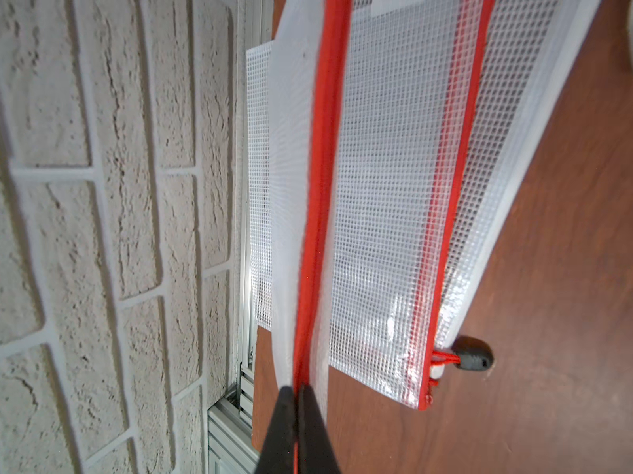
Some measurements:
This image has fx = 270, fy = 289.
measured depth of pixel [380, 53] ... 0.173 meters.
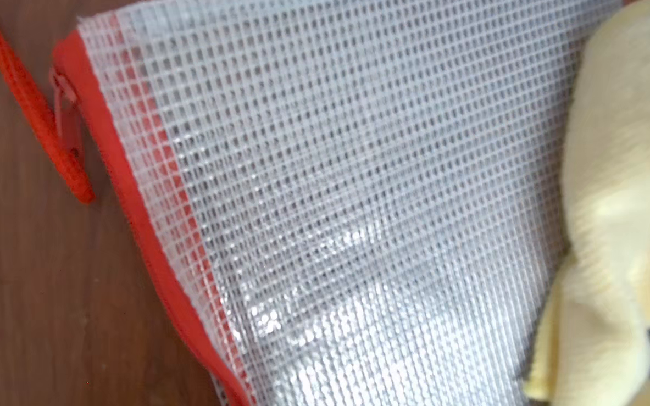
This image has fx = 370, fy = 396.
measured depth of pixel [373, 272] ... 0.107 meters.
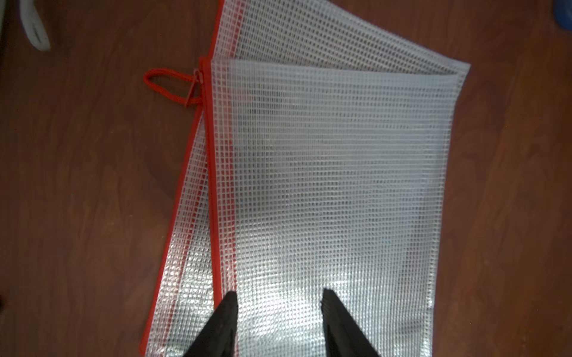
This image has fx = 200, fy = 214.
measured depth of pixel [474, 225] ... 0.169 meters.
